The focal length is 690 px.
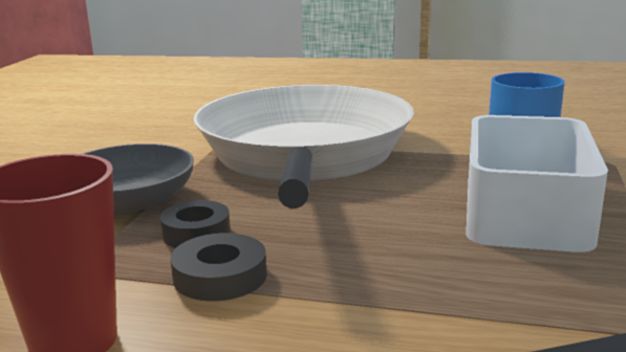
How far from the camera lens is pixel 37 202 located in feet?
1.19

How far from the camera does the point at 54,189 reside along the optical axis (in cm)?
43.8

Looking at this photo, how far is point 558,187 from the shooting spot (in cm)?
52.2

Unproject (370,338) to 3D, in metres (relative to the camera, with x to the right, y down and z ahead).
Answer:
(0.036, 0.103, 0.437)

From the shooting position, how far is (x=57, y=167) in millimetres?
435

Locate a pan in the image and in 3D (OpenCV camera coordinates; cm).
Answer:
[303,126], at (-1.2, -6.1, 84.9)

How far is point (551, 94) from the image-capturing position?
27.07 inches

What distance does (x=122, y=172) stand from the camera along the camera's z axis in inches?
27.21

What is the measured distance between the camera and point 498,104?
0.71m

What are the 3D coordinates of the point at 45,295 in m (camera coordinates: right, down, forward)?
(-0.153, 0.069, 0.390)

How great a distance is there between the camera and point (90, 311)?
16.04 inches

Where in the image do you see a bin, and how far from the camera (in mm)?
(531, 195), 529 mm

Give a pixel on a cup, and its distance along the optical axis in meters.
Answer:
[55,251], 0.379 meters
